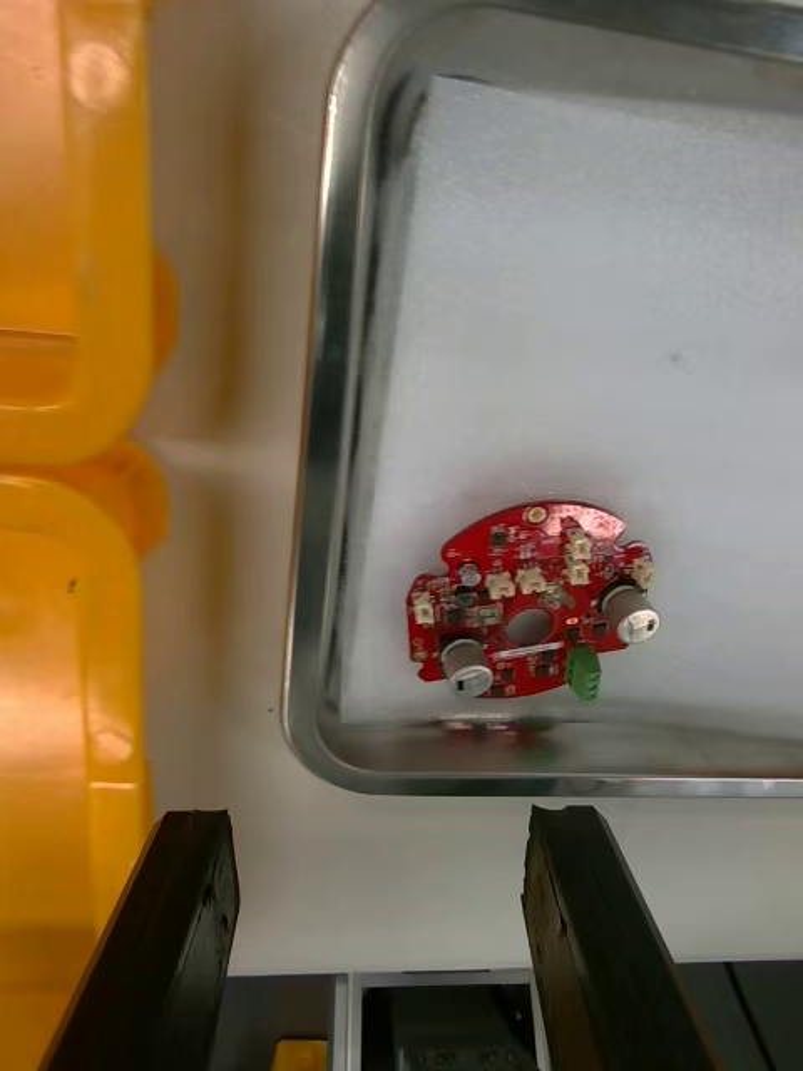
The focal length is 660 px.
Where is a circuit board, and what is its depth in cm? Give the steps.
Position in the image: (527, 589)
Edge pixels: (412, 657), (641, 542)
Apparent span = sqrt((641 - 412)^2 + (657 - 542)^2) = 256 px
True span: about 9.3 cm
Depth = focal length * true span / apparent span = 660 * 9.3 / 256 = 24.0 cm
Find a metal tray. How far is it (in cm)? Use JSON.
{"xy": [375, 97], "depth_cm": 16.1}
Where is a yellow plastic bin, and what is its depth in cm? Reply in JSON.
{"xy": [57, 663], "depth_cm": 24.6}
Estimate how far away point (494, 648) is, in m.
0.250
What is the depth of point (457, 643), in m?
0.241
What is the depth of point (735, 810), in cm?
32.1
